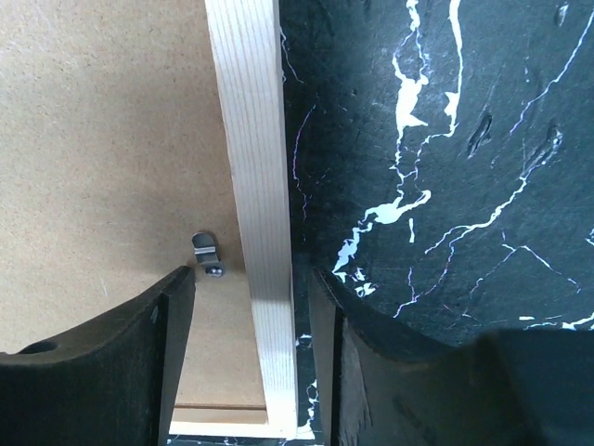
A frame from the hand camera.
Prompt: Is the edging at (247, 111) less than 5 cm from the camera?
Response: No

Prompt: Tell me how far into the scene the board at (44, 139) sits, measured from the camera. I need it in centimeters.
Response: Around 11.6 cm.

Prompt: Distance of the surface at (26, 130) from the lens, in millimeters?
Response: Roughly 114 mm from the viewpoint.

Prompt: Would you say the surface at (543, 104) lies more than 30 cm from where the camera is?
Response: No

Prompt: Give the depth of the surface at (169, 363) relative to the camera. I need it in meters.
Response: Roughly 0.110 m from the viewpoint.

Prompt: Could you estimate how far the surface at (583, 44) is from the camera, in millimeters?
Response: About 109 mm.

